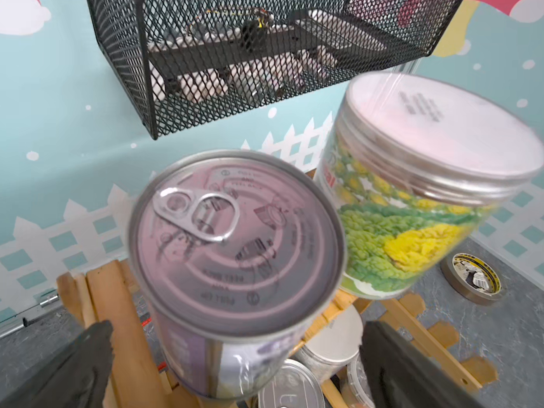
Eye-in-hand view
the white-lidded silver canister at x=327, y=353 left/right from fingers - 0.103 meters right.
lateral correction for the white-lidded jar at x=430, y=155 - Right.
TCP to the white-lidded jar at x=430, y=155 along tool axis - 0.032 meters.
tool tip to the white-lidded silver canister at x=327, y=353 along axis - 0.118 meters.
